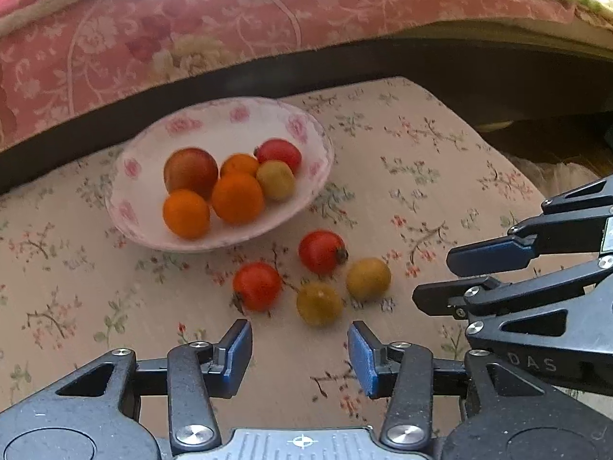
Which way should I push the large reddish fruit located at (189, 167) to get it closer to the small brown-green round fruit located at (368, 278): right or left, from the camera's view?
Right
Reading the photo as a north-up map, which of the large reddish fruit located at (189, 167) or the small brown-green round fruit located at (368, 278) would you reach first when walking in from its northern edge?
The large reddish fruit
